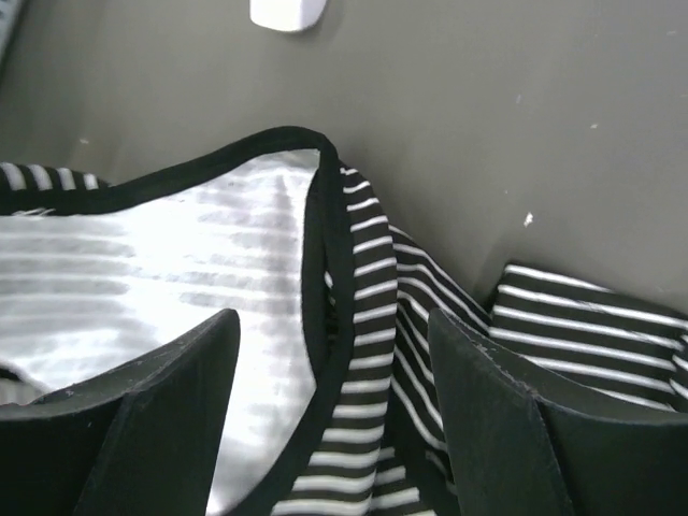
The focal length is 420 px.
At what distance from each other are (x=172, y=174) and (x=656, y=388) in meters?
0.233

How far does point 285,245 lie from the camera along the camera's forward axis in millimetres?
193

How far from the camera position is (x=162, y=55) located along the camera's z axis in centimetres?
25.8

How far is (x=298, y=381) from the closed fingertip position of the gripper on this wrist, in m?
0.053

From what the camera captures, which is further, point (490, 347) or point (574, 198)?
point (574, 198)

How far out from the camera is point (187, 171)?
0.620ft

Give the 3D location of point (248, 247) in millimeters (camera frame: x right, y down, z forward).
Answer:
(-43, -6, 189)

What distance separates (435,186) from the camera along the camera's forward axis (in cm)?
21.8

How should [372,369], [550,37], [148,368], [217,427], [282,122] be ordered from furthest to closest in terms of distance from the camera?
[282,122] > [550,37] > [372,369] > [217,427] > [148,368]

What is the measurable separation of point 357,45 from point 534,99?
0.316 feet

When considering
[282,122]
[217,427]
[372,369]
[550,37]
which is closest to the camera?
[217,427]

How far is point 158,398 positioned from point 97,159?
0.816ft

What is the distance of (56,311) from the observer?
7.70 inches

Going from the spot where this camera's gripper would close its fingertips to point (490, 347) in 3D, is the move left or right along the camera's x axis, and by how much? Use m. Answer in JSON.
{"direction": "right", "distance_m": 0.041}

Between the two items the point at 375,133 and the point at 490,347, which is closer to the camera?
the point at 490,347

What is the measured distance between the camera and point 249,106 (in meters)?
0.244

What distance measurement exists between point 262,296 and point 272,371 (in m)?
0.034

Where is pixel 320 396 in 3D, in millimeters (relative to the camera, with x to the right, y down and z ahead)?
(-10, 57, 177)

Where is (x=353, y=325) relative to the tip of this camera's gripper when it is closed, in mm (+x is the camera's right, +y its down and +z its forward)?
(8, 6, 28)

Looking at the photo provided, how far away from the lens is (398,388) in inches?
7.10

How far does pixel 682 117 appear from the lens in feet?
0.618

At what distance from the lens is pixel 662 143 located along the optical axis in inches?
7.51

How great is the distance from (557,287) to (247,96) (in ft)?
0.638

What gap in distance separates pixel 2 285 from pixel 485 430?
0.705ft

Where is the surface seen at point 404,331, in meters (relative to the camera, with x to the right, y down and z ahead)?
(0.026, 0.030, 0.184)

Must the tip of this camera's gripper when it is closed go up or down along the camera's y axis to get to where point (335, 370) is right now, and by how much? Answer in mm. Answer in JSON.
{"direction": "down", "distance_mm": 25}

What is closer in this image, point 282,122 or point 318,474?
point 318,474
